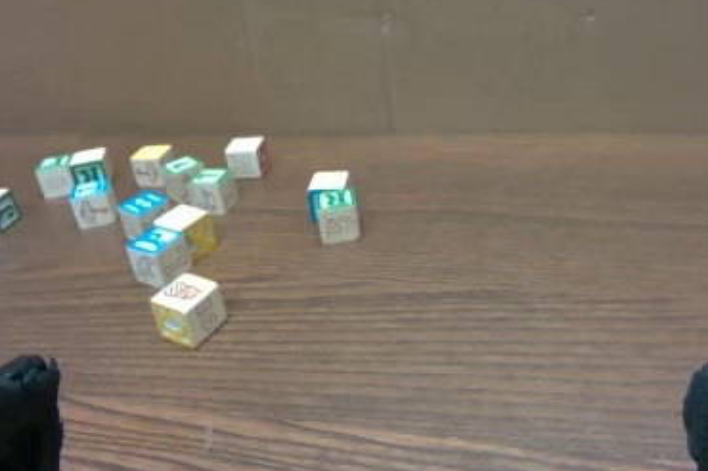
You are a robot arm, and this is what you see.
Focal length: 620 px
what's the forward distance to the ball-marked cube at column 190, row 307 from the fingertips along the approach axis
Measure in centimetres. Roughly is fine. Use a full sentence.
Only counting the approach direction, the ball-marked cube at column 190, row 307 is forward of the fingertip plane by 23 cm.
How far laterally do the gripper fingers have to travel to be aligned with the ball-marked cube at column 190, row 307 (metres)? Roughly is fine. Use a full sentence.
The lateral move that lines the hand up with the ball-marked cube at column 190, row 307 is 0.12 m to the left.
